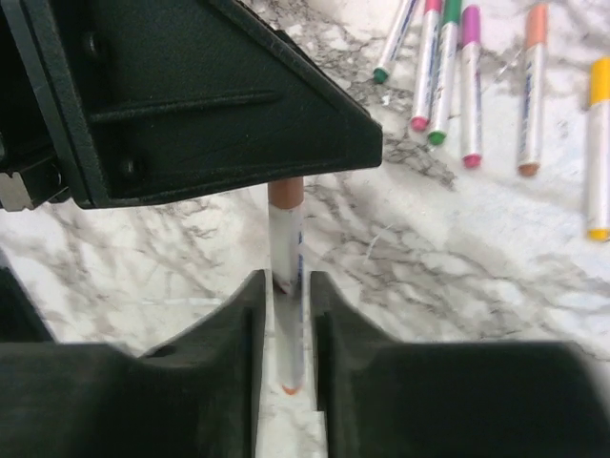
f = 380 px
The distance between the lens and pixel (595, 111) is 9.8 inches.
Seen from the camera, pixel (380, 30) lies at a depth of 12.3 inches.
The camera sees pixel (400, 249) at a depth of 11.4 inches.
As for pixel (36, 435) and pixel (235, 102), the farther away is pixel (235, 102).
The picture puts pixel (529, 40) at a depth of 10.5 inches.
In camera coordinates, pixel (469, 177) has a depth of 10.9 inches.
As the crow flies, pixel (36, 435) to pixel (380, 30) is 13.7 inches.
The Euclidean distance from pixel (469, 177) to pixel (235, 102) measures 8.9 inches.
